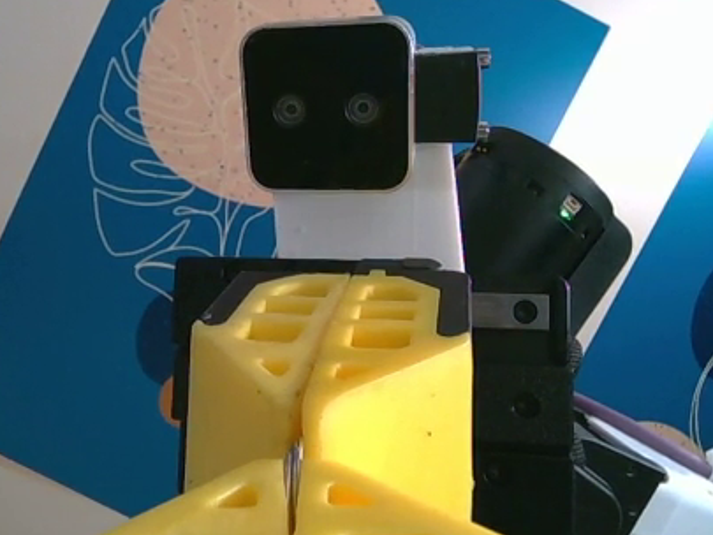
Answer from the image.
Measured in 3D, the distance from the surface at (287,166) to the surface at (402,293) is 51 millimetres.
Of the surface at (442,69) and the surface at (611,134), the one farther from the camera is the surface at (611,134).
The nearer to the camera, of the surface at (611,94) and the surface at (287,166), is the surface at (287,166).
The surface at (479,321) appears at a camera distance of 181 millimetres.
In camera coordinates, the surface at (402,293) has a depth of 146 millimetres.
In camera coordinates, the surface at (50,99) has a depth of 600 millimetres.
